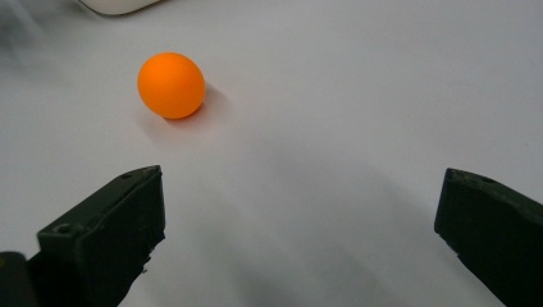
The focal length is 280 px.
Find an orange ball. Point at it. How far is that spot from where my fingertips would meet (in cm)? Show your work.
Where the fingertips would meet: at (293, 169), depth ≈ 11.2 cm
Orange ball: at (170, 77), depth ≈ 15.8 cm
Ahead = object depth - fingertip depth = 15.8 - 11.2 = 4.6 cm
Right of the fingertips ≈ -6.6 cm
Down from the fingertips ≈ -5.0 cm
Total distance = √(ahead² + right² + down²) = √(4.6² + (-6.6)² + (-5.0)²) = 9.5 cm
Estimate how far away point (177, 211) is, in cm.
14.4
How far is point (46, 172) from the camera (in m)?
0.164
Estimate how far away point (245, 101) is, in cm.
19.1
